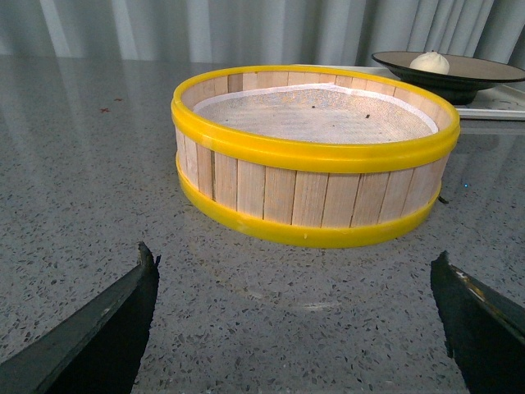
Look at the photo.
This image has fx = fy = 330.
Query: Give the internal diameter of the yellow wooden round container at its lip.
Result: 21 centimeters
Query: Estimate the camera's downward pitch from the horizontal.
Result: 32°
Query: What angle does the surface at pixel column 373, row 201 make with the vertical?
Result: 1°
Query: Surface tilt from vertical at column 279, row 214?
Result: 0°
